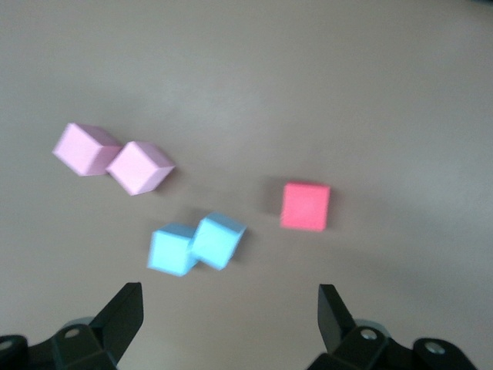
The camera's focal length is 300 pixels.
> From the viewpoint of someone facing the lens, which side is the red block seen at (x=305, y=203) on when compared to the light blue foam cube seen at (x=218, y=234), right or left?
left
> If you cut the picture in two and binned the half without the pink block seen at (x=86, y=148), which half, left or right, did you bin?
right
> If your eyes travel up the frame, which of the pink block seen at (x=86, y=148) or the light blue foam cube seen at (x=218, y=234) is the final one they meet?
the pink block
> Suppose the pink block seen at (x=86, y=148) leans over sideways onto the red block seen at (x=305, y=203). Which side of the pink block seen at (x=86, y=148) should be propped, left or right, camera's view?
right
